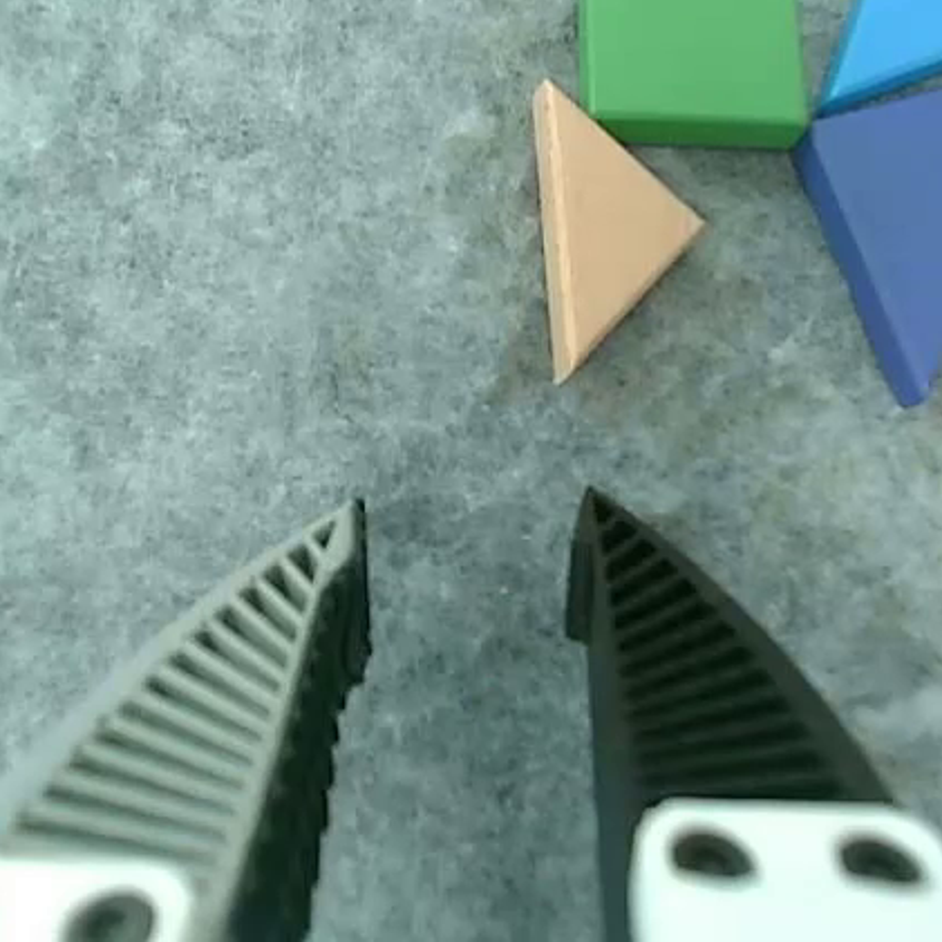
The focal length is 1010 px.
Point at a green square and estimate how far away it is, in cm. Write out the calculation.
Location: (692, 59)
Opposite edges: (580, 38), (797, 38)
Span in the image = 797 - 580 = 217 px
True span ≈ 3.5 cm
Distance from the camera = focal length × true span / span in the image = 1010 × 3.5 / 217 = 16.3 cm
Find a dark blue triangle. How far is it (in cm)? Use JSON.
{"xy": [907, 175], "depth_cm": 16.2}
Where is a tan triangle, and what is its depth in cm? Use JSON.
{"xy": [618, 227], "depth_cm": 15.3}
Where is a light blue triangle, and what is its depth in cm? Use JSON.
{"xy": [931, 14], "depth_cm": 16.8}
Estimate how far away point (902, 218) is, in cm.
16.0
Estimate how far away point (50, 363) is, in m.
0.149
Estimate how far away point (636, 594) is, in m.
0.117
